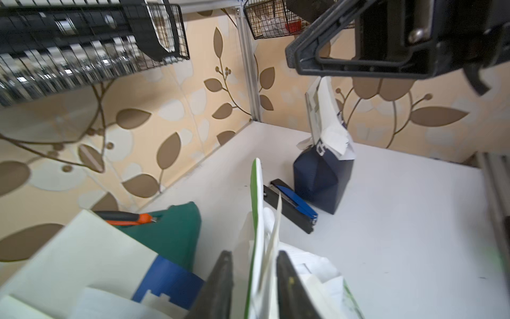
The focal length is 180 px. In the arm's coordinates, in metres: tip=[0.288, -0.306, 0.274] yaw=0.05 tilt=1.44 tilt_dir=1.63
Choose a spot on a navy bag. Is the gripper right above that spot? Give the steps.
Navy bag: pixel (323, 179)
Spot straight below the gripper: below the picture
Error right in the picture ≈ 0.116 m
Error up in the picture ≈ 0.213 m
Picture right, in the arm's axes = (cos(yaw), sin(yaw)) = (cos(0.05), sin(0.05)) = (0.999, 0.050)
Picture up, in the arm's axes = (-sin(yaw), cos(yaw)) = (-0.050, 0.999)
Move = error right × picture right + error up × picture up = 0.116 × (0.999, 0.050) + 0.213 × (-0.050, 0.999) = (0.105, 0.219) m
New position = tip + move = (0.288, -0.306) + (0.105, 0.219) = (0.393, -0.087) m
Distance to move = √(0.105² + 0.219²) = 0.243 m
Lined up (within 0.02 m)? 0.243 ≥ 0.02, so no
